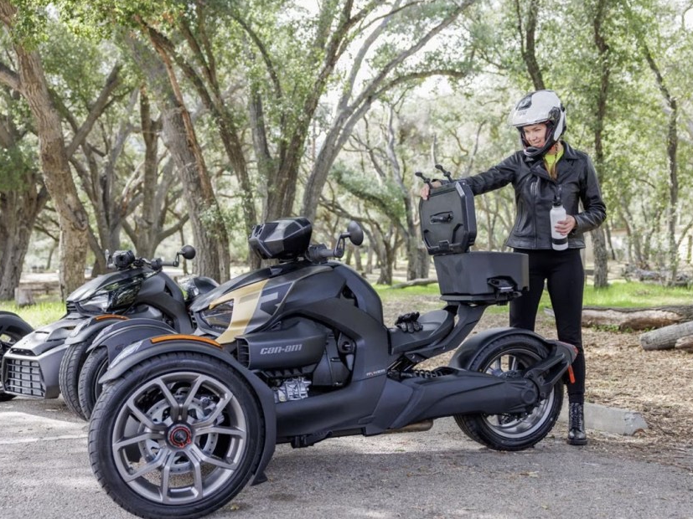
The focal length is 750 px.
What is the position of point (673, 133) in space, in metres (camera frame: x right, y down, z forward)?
(10.60, -4.09, 24.41)

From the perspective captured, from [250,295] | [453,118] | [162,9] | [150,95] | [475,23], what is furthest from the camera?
[453,118]

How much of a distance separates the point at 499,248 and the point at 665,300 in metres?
42.9

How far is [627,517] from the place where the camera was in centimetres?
349

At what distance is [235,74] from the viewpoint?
20.2 meters

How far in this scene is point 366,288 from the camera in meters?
4.23

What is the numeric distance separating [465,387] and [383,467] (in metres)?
0.67

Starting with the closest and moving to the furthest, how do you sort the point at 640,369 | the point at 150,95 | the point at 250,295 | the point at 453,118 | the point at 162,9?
1. the point at 250,295
2. the point at 640,369
3. the point at 162,9
4. the point at 150,95
5. the point at 453,118

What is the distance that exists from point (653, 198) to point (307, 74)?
35407 mm

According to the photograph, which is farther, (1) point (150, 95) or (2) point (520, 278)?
(1) point (150, 95)

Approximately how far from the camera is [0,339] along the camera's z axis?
7068mm

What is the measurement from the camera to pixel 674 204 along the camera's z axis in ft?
83.2

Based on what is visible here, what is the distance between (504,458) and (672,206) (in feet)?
75.7

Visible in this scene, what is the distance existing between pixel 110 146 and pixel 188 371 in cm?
2639

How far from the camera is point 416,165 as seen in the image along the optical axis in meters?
38.0

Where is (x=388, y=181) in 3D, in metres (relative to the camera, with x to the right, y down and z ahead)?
(1.68, -3.15, 30.12)

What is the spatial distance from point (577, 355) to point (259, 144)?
36.5ft

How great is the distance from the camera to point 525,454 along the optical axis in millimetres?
4615

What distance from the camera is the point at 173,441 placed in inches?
136

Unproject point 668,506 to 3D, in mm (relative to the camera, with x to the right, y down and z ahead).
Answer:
(1568, 1203, 3664)

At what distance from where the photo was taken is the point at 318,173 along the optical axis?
16373 mm

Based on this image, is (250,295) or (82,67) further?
(82,67)

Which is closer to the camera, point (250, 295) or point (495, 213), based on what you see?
point (250, 295)
